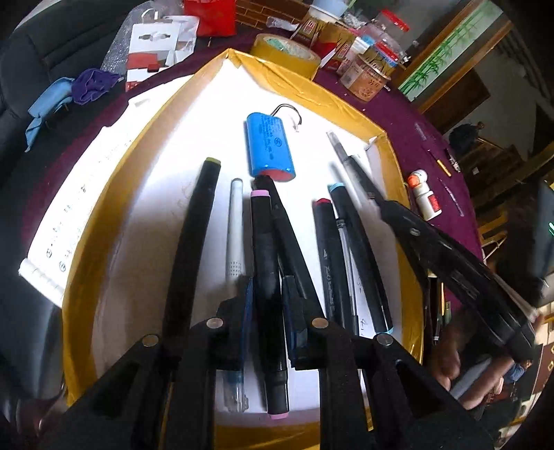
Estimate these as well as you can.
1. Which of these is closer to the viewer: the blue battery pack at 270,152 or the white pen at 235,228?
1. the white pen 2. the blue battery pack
1
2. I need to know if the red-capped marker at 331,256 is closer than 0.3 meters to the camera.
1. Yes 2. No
1
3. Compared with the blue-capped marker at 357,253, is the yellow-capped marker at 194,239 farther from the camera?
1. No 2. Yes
1
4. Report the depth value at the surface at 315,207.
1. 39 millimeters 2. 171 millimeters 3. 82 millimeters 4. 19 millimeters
2
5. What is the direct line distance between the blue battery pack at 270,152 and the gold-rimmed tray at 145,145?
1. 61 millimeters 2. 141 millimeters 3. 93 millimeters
3
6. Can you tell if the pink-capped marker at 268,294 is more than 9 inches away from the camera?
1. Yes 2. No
2
